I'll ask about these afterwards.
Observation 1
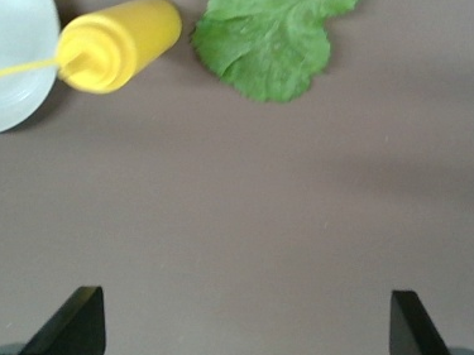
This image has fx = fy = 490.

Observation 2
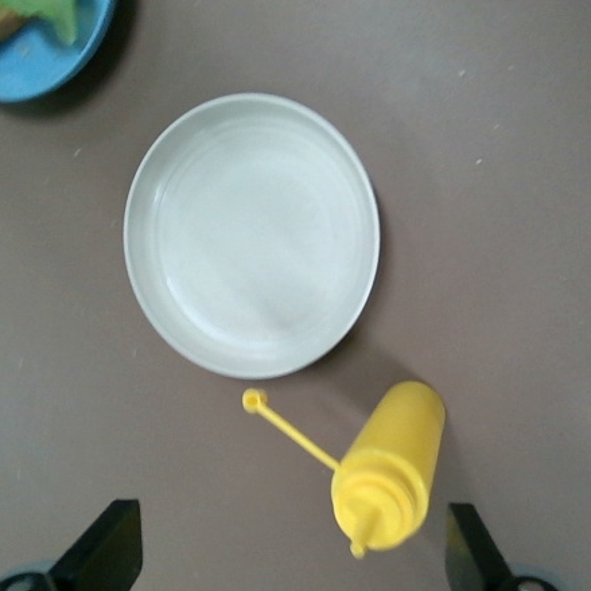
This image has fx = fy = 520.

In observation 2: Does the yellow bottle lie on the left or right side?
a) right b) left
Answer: a
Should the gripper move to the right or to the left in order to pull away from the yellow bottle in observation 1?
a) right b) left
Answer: a
